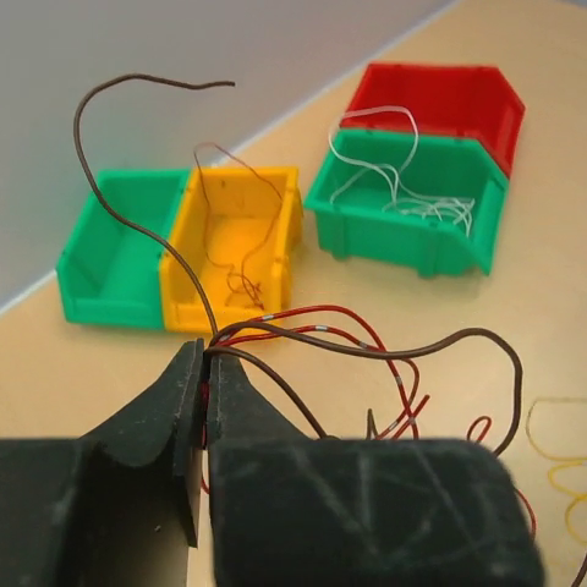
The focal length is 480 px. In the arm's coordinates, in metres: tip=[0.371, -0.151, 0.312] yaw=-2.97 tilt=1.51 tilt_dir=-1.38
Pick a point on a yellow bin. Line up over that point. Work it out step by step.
Yellow bin: pixel (237, 229)
Spot straight below the gripper: (311, 529)
Offset right in the image: about -0.052 m
Offset up in the image: about 0.326 m
Image right, in the arm's axes = (cos(yaw), sin(yaw)) = (cos(-2.97), sin(-2.97)) = (-0.985, -0.171)
Image up, in the arm's axes = (-sin(yaw), cos(yaw)) = (0.171, -0.985)
Move = offset right * image right + offset up * image up = -0.052 * (-0.985, -0.171) + 0.326 * (0.171, -0.985) = (0.107, -0.312) m
Target = tip + move = (0.371, -0.151) + (0.107, -0.312) = (0.478, -0.463) m
Length of the move = sqrt(0.107^2 + (-0.312)^2) = 0.330 m
Lined up before moving (within 0.02 m)? 0.330 >= 0.02, so no
